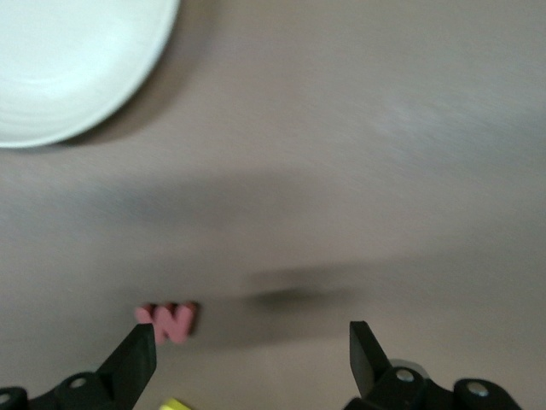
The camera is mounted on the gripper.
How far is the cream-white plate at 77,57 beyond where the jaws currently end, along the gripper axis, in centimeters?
5 cm from the fingertips.
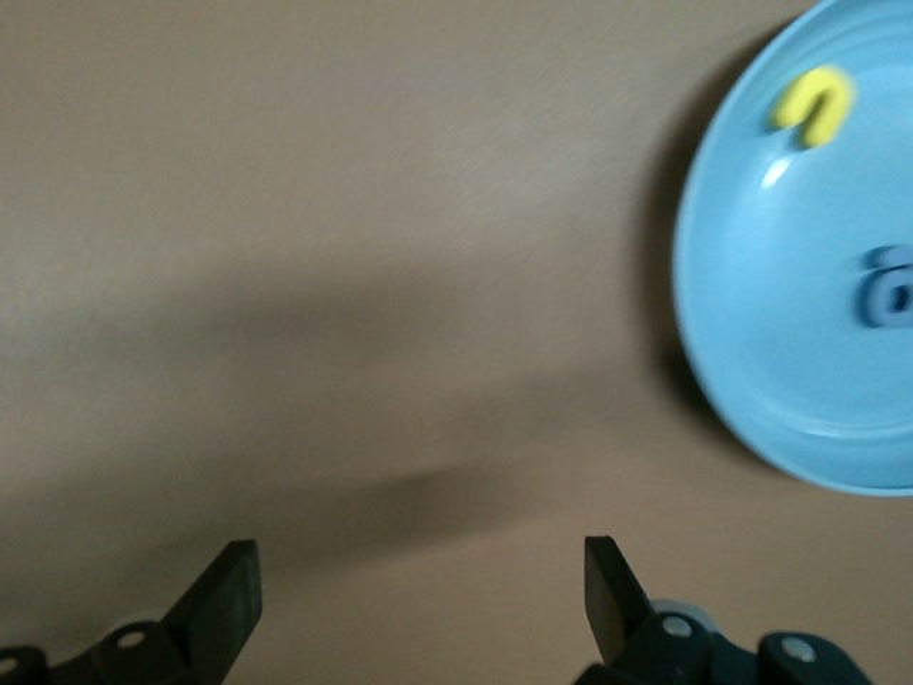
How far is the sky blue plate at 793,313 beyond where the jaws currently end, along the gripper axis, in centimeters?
7 cm from the fingertips.
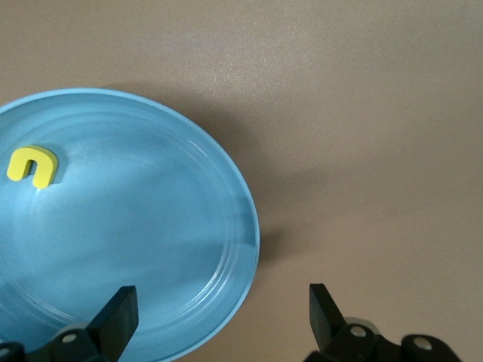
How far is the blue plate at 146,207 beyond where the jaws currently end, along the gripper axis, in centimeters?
4 cm from the fingertips.
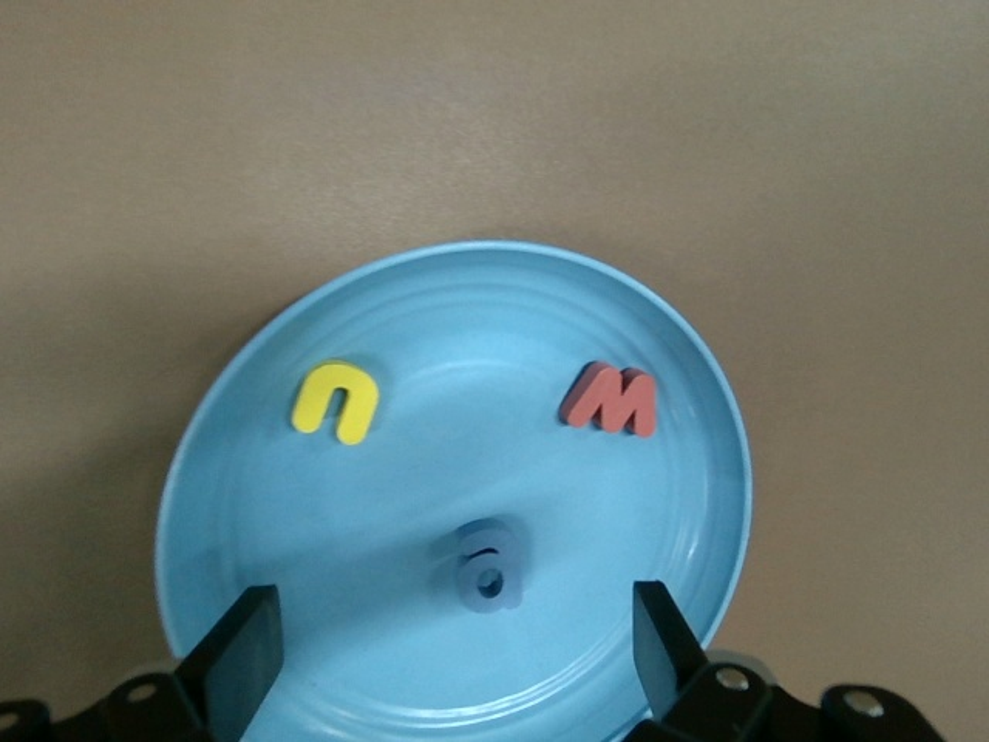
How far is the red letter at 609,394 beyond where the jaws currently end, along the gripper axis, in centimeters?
5 cm from the fingertips.
